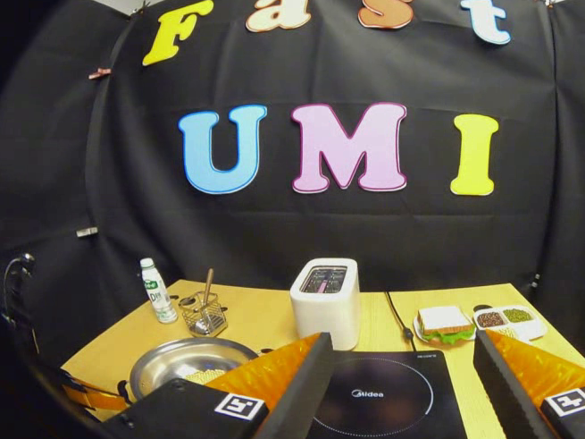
### Would you say the plate seen at column 420, row 335 sits under 1000 millimeters away from the camera? Format: JSON
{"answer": true}

### Which object has the greater depth, the spot at column 181, row 177 or the spot at column 424, row 59? Format: JSON
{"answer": "spot at column 181, row 177"}

### Tell me the distance between the spot at column 413, row 204 and the plate seen at column 420, row 335. (Unit: millimetres) No need to be exact. Format: JSON
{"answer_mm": 504}

### I'd like the distance from the camera to the spot at column 420, row 325. (Unit: millimetres) No need to be exact. Format: JSON
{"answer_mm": 575}

### How far from the spot at column 181, row 177 is the spot at column 420, row 325? (Unit: millimetres) No need to be exact. Format: JSON
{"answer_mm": 919}

### At what distance from the camera does the spot at column 239, row 300 appear? (Unit: millimetres) No need to be exact. Format: JSON
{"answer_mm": 865}

### Please determine how far apart the spot at column 478, row 203 and the spot at column 424, row 59 are. (Unit: millimetres) No need to be exact. Format: JSON
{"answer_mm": 620}

### What is the true 3D distance from the spot at column 447, row 276 to the spot at column 239, row 300? (Unit: millimetres) No need to be exact. Format: JSON
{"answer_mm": 718}

